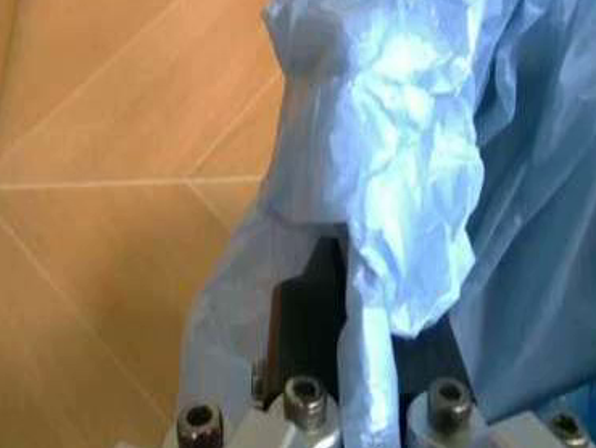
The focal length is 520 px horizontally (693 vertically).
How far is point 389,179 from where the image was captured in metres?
0.107

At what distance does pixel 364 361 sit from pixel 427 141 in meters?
0.041

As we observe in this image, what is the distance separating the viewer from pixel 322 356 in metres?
0.104

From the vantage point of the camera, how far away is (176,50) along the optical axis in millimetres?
598

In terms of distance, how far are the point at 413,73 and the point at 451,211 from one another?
24mm

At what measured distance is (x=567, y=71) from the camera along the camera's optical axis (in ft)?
0.571

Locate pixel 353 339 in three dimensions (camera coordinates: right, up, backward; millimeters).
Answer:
(10, -16, -97)

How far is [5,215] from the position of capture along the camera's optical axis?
502 millimetres

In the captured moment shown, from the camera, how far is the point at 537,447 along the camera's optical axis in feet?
0.244

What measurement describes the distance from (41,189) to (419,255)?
494 millimetres

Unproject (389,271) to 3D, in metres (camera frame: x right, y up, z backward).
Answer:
(0.018, -0.007, -0.104)

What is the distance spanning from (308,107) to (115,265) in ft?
1.385

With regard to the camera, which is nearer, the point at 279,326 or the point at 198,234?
the point at 279,326

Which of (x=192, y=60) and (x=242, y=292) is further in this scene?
(x=192, y=60)

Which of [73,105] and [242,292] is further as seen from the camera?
[73,105]

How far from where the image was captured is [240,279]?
0.466 ft

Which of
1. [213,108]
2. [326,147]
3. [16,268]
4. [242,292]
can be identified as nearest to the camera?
[326,147]

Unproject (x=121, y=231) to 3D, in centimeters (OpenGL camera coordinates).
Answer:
(-17.0, -0.5, -50.9)

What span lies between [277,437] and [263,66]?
0.547 m

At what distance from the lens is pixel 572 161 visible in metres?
0.188

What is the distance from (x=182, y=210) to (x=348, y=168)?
437mm

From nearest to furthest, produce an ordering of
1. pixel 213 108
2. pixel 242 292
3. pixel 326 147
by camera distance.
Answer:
pixel 326 147
pixel 242 292
pixel 213 108

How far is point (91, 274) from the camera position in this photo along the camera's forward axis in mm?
488
